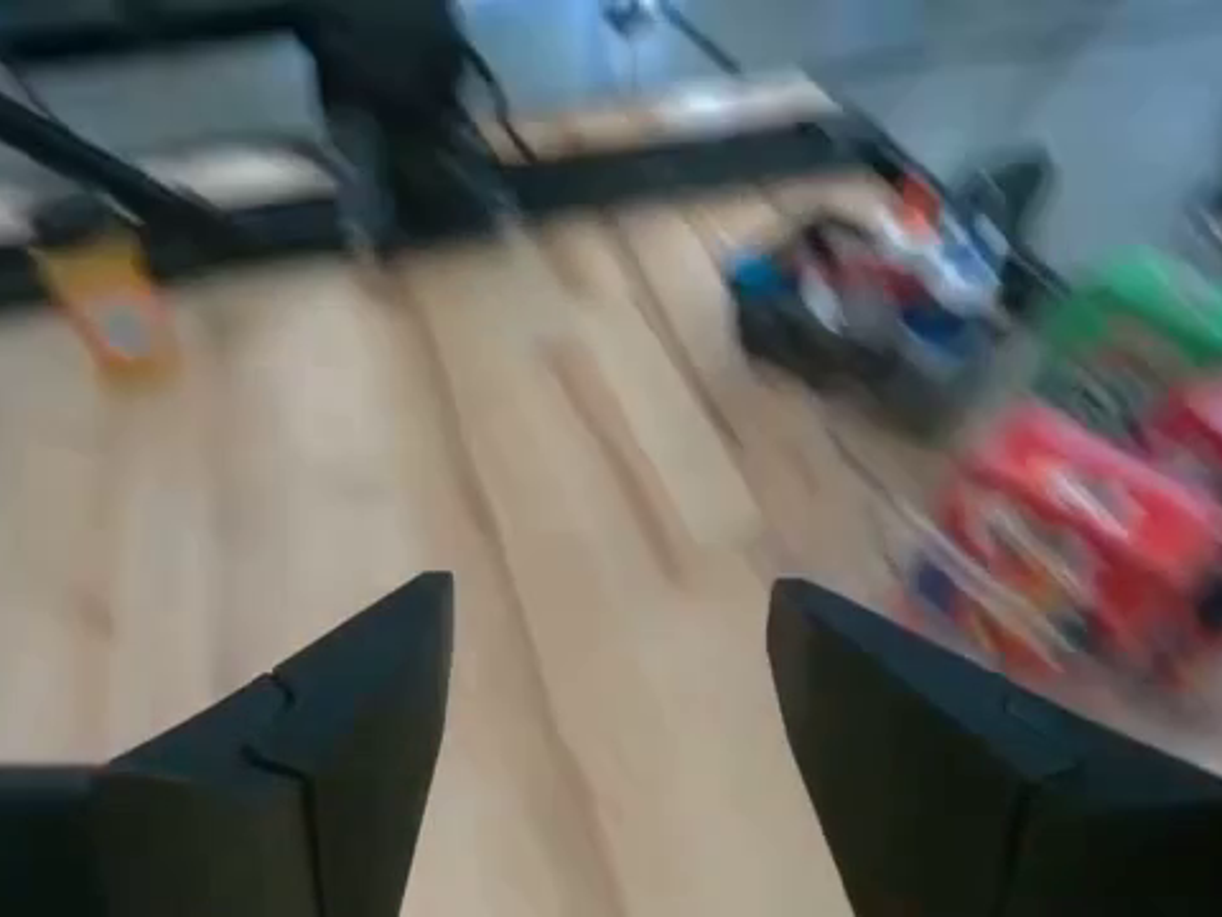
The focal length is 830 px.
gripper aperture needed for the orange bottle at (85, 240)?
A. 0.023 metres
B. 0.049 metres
B

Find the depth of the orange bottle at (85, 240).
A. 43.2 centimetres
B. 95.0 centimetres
A

